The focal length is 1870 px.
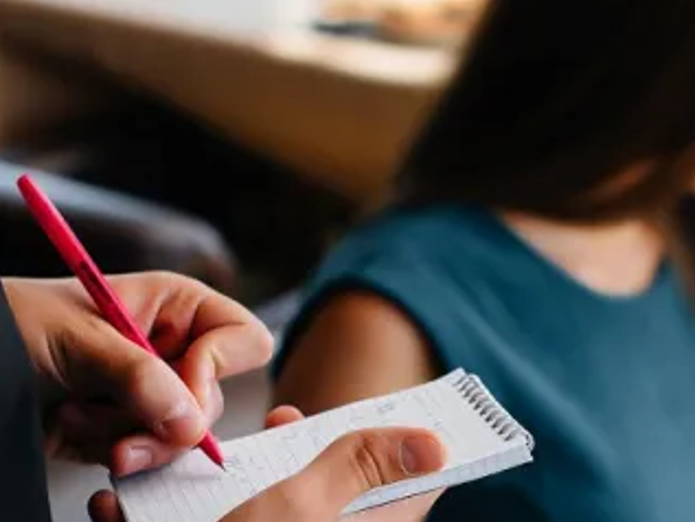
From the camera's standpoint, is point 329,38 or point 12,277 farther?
point 329,38

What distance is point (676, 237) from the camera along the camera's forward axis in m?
1.24

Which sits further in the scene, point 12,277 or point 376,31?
point 376,31

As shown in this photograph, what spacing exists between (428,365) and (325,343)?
0.06 m

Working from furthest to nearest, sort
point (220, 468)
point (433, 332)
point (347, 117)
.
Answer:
point (347, 117)
point (433, 332)
point (220, 468)

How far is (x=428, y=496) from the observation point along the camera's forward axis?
67 centimetres

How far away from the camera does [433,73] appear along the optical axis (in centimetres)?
208

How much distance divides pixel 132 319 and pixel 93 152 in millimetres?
1680

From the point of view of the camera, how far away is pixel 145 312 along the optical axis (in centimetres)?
78

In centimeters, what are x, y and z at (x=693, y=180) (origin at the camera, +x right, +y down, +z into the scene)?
(21, -5, 114)

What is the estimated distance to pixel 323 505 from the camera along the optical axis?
0.63 m

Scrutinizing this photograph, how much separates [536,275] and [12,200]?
1.06 ft

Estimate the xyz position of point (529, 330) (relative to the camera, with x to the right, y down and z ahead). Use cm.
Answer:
(10, 4, 107)

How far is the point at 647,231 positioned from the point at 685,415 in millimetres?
127

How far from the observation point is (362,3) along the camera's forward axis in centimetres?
229

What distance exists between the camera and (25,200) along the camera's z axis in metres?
0.79

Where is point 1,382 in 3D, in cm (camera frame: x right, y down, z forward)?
(-11, 4, 60)

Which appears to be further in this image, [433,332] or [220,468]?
[433,332]

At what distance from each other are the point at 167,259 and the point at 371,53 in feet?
2.64

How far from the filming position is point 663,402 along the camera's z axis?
1139 mm

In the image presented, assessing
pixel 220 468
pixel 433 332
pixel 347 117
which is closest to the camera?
pixel 220 468

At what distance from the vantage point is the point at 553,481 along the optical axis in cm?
103

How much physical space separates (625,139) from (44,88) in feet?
4.85
